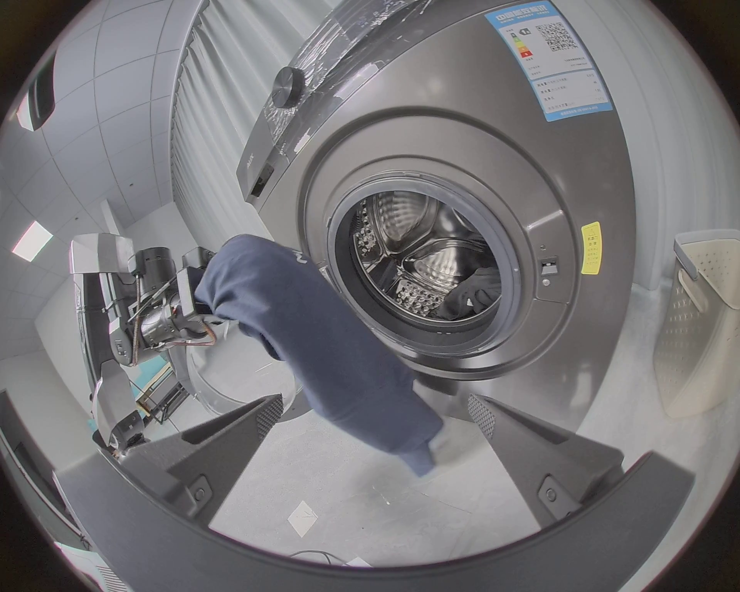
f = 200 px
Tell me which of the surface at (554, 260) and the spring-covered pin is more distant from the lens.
no spring-covered pin visible
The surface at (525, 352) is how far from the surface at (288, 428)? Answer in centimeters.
96.6 cm
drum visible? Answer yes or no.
yes
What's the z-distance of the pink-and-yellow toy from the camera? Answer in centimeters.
can't see any pink-and-yellow toy
